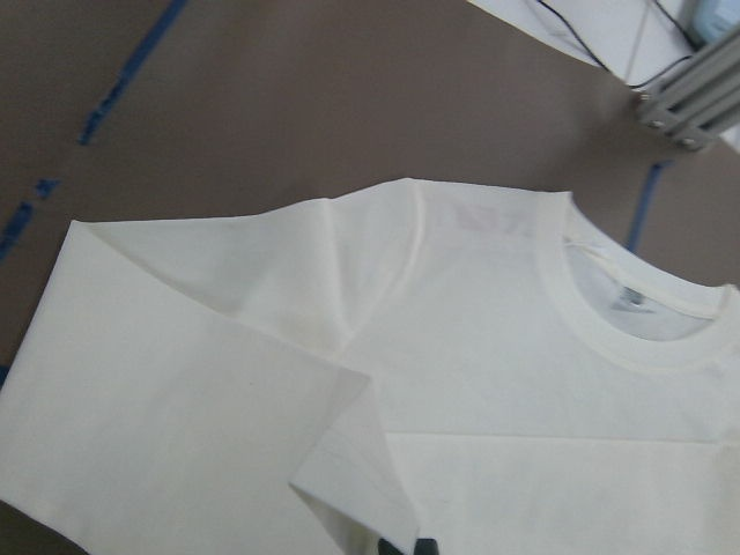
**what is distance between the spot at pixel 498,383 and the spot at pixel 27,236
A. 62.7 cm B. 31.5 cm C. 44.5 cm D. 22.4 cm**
B

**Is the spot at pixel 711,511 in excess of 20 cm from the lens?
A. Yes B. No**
A

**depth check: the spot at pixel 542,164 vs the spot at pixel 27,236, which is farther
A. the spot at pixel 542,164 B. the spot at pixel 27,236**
A

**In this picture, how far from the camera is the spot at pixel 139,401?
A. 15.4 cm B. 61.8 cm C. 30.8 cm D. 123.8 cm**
C

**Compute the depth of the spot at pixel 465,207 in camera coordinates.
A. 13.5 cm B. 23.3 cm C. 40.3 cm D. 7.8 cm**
C

